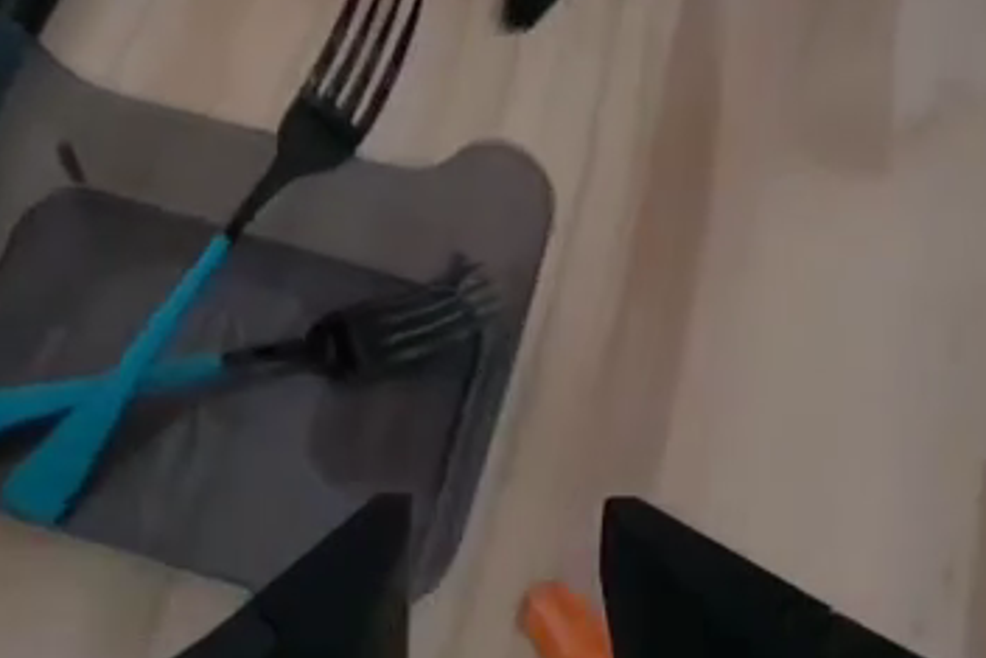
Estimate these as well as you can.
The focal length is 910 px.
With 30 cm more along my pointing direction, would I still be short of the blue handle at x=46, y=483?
nope

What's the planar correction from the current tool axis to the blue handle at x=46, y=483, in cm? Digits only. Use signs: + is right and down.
[-13.4, 6.9]

